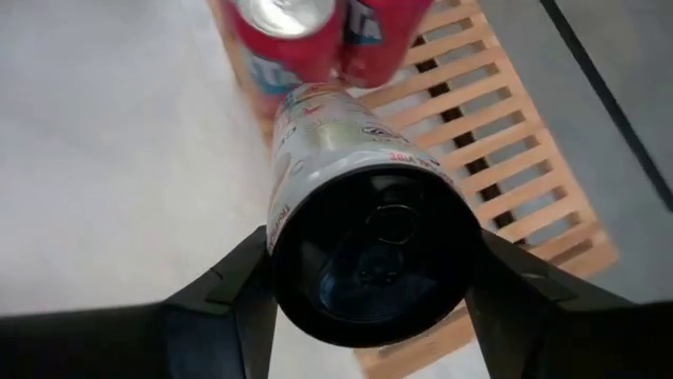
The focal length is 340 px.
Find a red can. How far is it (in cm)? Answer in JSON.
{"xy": [288, 30], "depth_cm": 19.0}
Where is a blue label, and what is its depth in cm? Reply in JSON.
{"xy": [363, 26], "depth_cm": 23.2}
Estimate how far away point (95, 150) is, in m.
0.456
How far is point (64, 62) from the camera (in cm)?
48.0
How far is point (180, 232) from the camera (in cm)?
44.5
